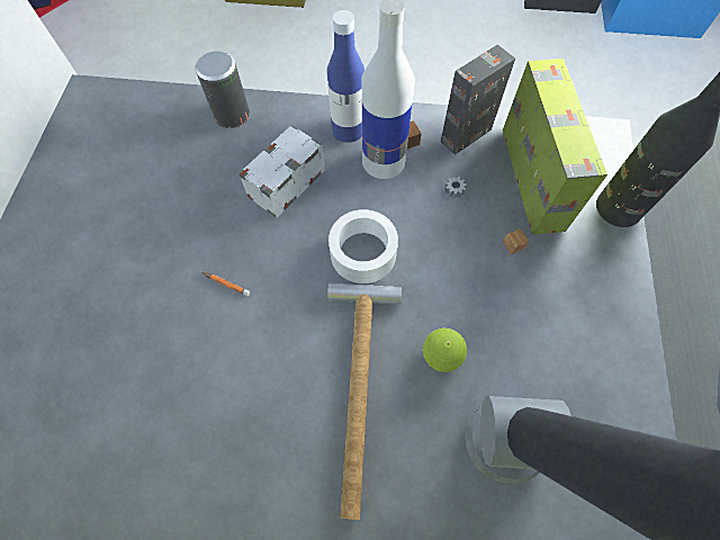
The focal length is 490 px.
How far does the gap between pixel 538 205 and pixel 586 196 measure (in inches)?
2.98

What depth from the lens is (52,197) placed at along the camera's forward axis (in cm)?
84.6

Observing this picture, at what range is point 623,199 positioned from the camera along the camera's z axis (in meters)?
0.758

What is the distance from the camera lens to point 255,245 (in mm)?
802

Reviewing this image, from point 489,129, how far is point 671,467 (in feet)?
2.394

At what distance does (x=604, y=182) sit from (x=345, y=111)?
459 mm

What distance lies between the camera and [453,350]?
2.191 feet

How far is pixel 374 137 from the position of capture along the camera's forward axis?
0.766 meters

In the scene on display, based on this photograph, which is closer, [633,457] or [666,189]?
[633,457]

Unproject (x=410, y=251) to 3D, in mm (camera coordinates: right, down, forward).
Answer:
(81, -30, 795)

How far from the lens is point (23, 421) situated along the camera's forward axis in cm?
68.8

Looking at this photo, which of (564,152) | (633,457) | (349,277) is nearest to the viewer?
(633,457)

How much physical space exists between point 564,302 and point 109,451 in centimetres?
68.7

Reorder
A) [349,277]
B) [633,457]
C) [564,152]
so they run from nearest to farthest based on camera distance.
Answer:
[633,457] → [564,152] → [349,277]

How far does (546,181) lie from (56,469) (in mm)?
793

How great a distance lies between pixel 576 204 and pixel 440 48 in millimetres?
1437

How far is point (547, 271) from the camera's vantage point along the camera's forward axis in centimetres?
77.7

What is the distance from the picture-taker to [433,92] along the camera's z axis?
1843 millimetres

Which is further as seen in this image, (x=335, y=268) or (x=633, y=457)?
(x=335, y=268)

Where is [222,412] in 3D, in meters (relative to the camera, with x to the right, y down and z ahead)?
(-0.193, 0.199, 0.690)

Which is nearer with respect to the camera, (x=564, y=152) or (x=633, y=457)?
(x=633, y=457)

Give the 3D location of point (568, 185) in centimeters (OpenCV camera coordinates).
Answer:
(28.8, -11.7, 67.9)

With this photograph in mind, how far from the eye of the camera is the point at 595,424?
0.385 meters
